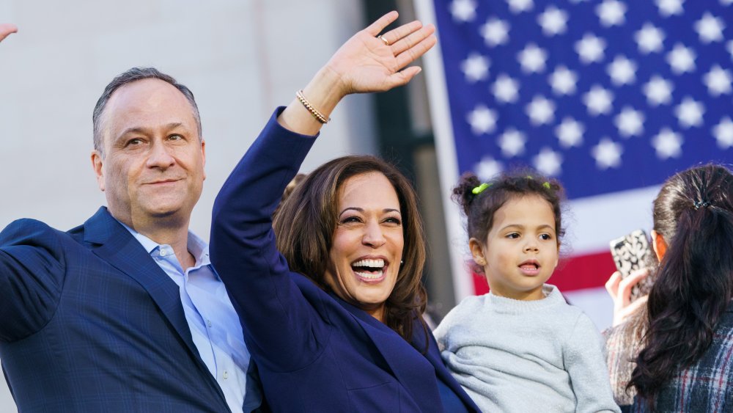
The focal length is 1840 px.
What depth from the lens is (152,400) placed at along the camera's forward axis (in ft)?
14.1

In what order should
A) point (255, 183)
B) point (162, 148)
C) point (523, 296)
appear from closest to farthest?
point (255, 183)
point (162, 148)
point (523, 296)

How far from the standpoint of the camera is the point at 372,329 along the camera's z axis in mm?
4805

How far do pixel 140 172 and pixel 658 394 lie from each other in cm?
171

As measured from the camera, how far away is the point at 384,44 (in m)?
4.48

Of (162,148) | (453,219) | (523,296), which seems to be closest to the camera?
(162,148)

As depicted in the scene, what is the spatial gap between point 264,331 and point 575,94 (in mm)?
7406

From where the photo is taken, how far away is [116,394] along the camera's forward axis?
4.24 metres

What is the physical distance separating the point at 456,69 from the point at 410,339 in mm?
6527

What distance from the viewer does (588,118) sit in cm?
1137

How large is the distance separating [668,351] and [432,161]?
7.48 meters

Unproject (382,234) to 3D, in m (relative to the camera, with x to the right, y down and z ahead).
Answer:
(0.04, 0.08, 5.13)

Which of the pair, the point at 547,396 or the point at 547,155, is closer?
the point at 547,396

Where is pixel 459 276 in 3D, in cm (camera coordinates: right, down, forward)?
(57, 43, 1130)

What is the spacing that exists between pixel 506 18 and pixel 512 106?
57 centimetres

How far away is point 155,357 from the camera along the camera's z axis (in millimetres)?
4355

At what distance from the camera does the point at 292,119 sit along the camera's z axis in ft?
13.7

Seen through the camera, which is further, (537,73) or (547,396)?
(537,73)

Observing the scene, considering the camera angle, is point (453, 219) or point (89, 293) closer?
point (89, 293)

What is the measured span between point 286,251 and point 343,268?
17 centimetres

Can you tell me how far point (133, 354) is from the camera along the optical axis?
4297mm

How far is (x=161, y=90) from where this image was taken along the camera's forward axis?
5.02 meters

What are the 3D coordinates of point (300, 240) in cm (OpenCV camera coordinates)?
(-18, 9, 504)
